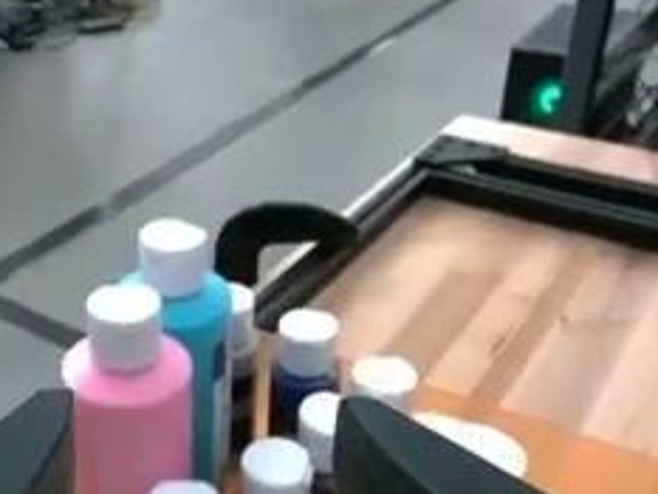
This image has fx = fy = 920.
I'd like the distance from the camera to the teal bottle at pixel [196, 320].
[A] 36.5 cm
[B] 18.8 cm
A

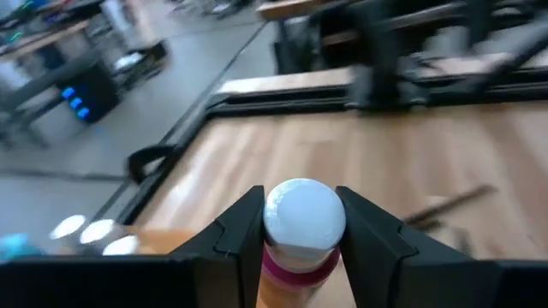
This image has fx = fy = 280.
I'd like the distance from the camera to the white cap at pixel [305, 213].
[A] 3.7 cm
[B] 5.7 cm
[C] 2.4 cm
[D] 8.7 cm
D

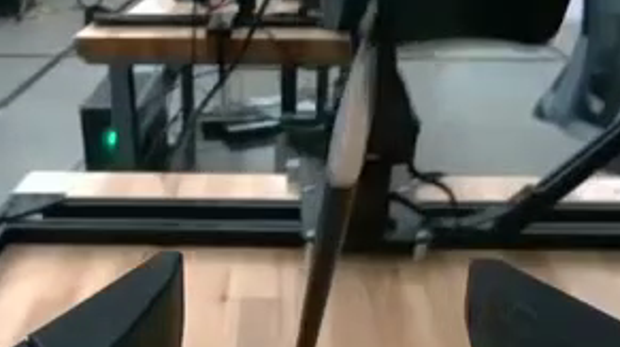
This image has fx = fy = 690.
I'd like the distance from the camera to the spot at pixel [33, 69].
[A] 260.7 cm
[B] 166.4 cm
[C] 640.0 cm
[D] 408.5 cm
D

